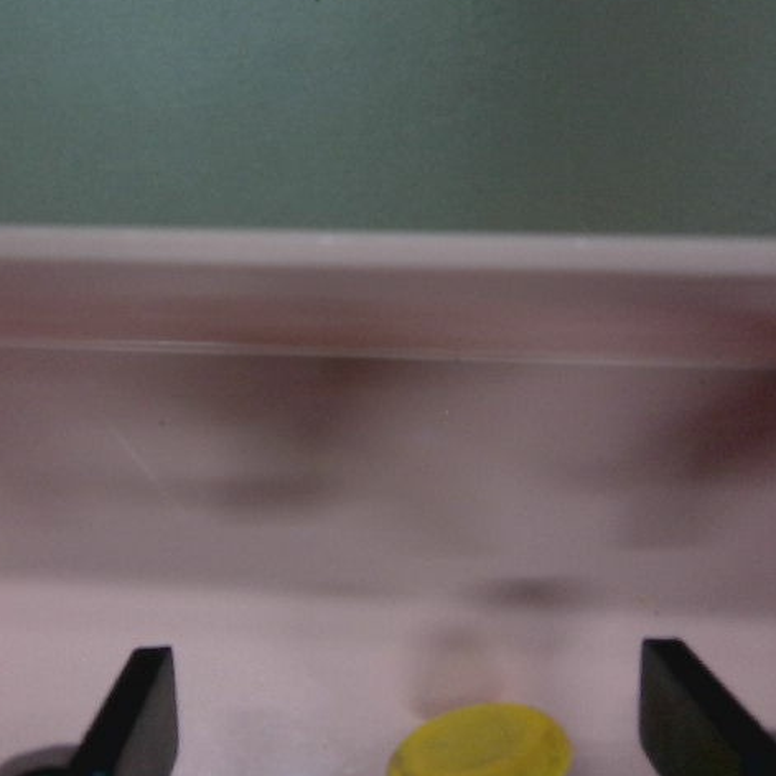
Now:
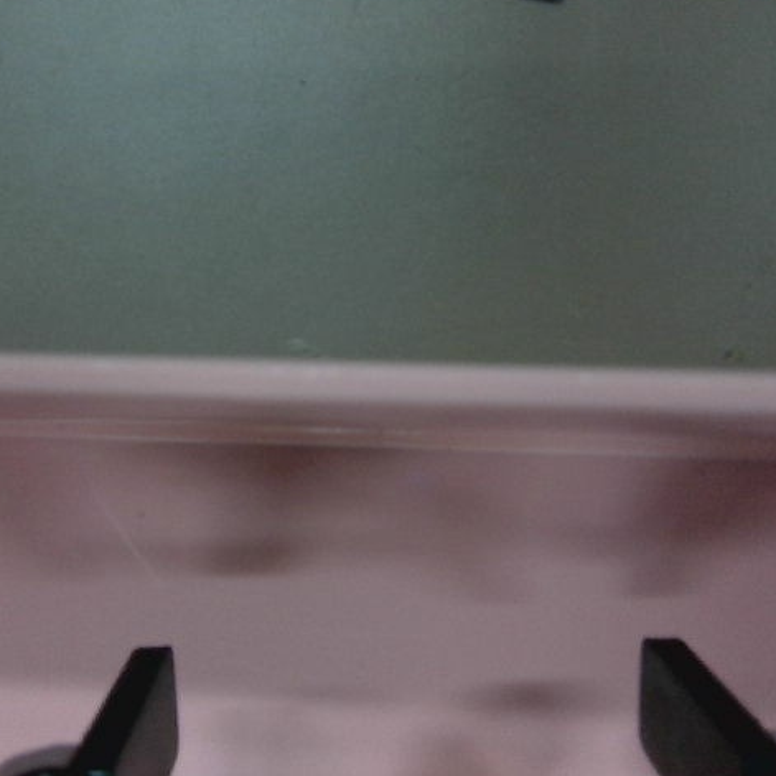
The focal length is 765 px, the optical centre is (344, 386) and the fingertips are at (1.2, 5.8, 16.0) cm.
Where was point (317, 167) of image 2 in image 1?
[330, 84]
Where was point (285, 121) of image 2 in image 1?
[299, 38]
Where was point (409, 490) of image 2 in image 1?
[416, 406]
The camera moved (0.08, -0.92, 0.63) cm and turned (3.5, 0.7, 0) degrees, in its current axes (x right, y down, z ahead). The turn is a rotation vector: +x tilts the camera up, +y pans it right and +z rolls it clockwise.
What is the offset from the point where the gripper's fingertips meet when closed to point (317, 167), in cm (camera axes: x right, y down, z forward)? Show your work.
Same point in image 1: (330, 84)
Lens distortion: small
Corrected for the turn = (330, 84) rotated by (-3.5, -0.7, 0) degrees = (321, 137)
Shift in y = 137 − 167 = -30 px
Pixels from centre = 137 − 386 = -249 px
Depth = (focal length × move down − pixels from centre × move ahead) / shift = (765 × (-0.92) − (-249) × 0.63) / (-30) = (-703.8 − (-156.87)) / (-30) = -546.93 / (-30) = 18.2 cm
Right of the camera = (x − centre x) × depth / focal length = (317 − 344) × 18.2 / 765 = -0.6 cm
Down from the camera = (y − centre y) × depth / focal length = (167 − 386) × 18.2 / 765 = -5.2 cm
From the fingertips = (right, down, depth) − fingertips = (-0.6, -5.2, 18.2) − (1.2, 5.8, 16.0) = (-1.8, -11.0, 2.2) cm
Between the fingers? no
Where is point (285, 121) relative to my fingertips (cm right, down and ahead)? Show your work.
Same point in image 1: (299, 38)
Lens distortion: small
Corrected for the turn = (299, 38) rotated by (-3.5, -0.7, 0) degrees = (291, 93)
Shift in y = 93 − 121 = -28 px
Pixels from centre = 93 − 386 = -293 px
Depth = (focal length × move down − pixels from centre × move ahead) / shift = (765 × (-0.92) − (-293) × 0.63) / (-28) = (-703.8 − (-184.59)) / (-28) = -519.21 / (-28) = 18.5 cm
Right of the camera = (x − centre x) × depth / focal length = (285 − 344) × 18.5 / 765 = -1.4 cm
Down from the camera = (y − centre y) × depth / focal length = (121 − 386) × 18.5 / 765 = -6.4 cm
From the fingertips = (right, down, depth) − fingertips = (-1.4, -6.4, 18.5) − (1.2, 5.8, 16.0) = (-2.6, -12.2, 2.5) cm
Between the fingers? no
